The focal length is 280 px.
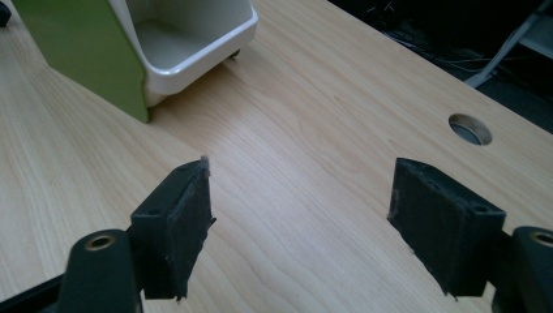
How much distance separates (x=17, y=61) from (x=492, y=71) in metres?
2.033

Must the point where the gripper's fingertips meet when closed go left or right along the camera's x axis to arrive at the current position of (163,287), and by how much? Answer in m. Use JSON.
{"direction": "left", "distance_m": 0.036}

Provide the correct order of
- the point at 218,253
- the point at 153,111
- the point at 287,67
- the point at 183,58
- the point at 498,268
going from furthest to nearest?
the point at 287,67, the point at 183,58, the point at 153,111, the point at 218,253, the point at 498,268

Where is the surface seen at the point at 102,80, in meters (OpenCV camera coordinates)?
(-0.147, -0.064, 0.238)

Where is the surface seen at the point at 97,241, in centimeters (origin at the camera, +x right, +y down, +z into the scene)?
(-4.1, 1.9, 6.4)

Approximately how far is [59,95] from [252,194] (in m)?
0.203

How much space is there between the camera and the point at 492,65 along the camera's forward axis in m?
1.575

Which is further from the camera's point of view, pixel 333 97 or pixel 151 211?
pixel 333 97

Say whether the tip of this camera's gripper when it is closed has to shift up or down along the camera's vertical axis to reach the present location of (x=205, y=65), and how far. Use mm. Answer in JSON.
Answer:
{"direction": "up", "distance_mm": 80}

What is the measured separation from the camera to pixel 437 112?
1.081ft

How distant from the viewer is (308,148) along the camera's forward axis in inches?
10.46

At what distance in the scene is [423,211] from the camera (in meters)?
0.082

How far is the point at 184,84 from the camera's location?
219 millimetres

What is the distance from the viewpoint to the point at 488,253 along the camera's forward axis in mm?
67

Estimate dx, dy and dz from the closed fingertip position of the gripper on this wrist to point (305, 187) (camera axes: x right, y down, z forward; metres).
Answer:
(0.016, 0.019, 0.126)

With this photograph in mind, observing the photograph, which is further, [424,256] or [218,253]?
[218,253]

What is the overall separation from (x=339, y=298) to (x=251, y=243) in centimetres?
7.0

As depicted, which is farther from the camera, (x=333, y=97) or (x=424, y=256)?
(x=333, y=97)

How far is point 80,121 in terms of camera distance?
0.243m

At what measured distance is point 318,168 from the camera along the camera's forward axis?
0.829ft

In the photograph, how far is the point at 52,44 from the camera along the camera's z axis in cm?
24.5

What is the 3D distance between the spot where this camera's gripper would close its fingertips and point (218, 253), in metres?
0.113

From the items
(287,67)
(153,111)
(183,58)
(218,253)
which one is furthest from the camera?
(287,67)

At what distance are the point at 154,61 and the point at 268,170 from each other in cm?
17.1

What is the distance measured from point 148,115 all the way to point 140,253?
0.197m

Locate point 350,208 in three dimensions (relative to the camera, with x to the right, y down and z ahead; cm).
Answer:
(6.1, 4.3, 23.3)

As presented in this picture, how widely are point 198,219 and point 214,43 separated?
186 mm
